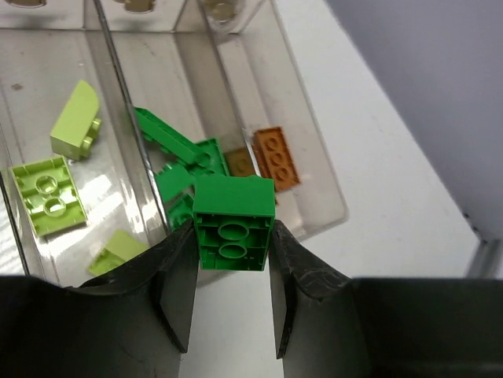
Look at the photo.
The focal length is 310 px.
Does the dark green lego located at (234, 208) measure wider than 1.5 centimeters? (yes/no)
yes
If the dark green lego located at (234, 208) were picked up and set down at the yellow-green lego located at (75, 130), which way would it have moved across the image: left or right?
left
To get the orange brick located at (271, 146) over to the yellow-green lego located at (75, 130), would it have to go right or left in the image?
left
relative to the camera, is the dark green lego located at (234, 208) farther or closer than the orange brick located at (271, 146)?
closer
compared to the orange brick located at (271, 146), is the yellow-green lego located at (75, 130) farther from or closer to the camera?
closer
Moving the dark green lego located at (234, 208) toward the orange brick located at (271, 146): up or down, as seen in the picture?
up
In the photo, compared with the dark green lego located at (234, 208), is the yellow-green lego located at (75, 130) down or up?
up
